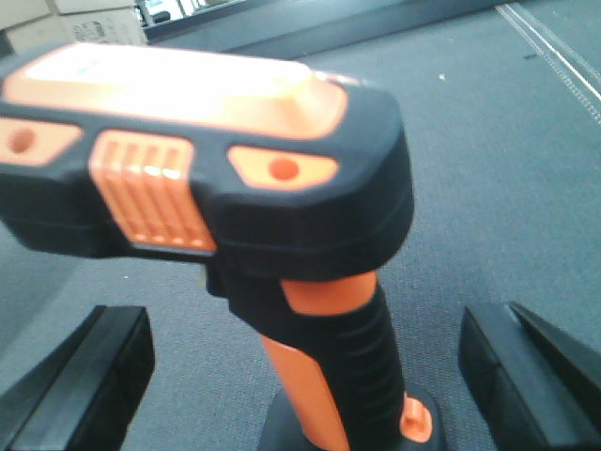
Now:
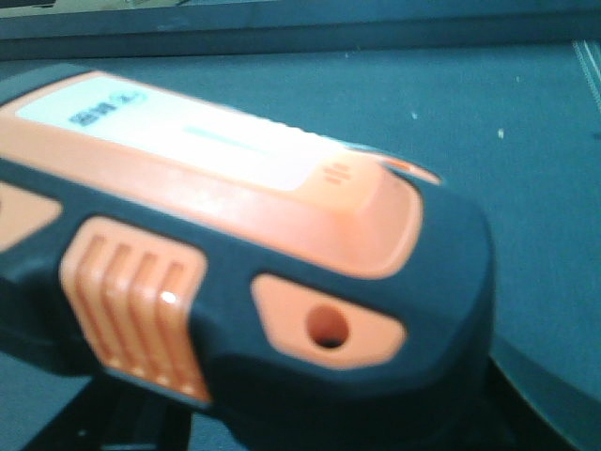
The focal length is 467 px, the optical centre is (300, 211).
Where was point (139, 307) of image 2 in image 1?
moved
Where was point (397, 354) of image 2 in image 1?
moved
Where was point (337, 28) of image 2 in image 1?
[282, 39]
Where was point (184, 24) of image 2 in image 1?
hidden
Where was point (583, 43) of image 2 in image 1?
[505, 5]
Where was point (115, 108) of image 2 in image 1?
moved
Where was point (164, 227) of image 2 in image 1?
moved
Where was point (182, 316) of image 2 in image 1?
moved
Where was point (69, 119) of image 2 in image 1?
moved
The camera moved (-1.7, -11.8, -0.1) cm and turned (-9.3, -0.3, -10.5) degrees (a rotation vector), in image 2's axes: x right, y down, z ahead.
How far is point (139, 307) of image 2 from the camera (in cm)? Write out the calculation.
Match in image 1: it moved, so can't triangulate
Depth by eye ≈ 5.9 cm
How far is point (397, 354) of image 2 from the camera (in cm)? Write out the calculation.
Match in image 1: it moved, so can't triangulate
Depth by eye ≈ 5.6 cm
